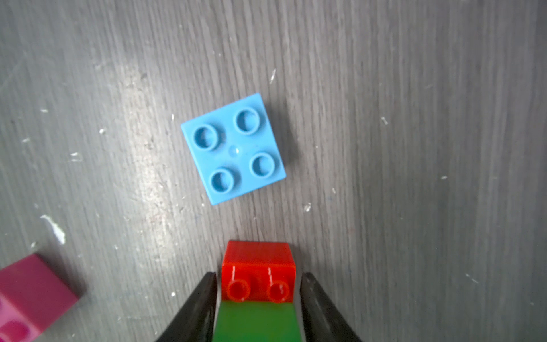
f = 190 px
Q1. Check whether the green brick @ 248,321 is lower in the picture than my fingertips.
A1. Yep.

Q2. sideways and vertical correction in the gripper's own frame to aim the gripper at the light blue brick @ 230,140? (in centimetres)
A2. 1 centimetre to the left / 7 centimetres up.

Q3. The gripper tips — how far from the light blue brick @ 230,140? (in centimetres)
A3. About 7 centimetres.

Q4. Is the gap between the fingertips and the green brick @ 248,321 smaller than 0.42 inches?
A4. Nope.

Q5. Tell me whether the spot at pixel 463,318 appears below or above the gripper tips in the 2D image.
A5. The spot at pixel 463,318 appears below the gripper tips in the 2D image.

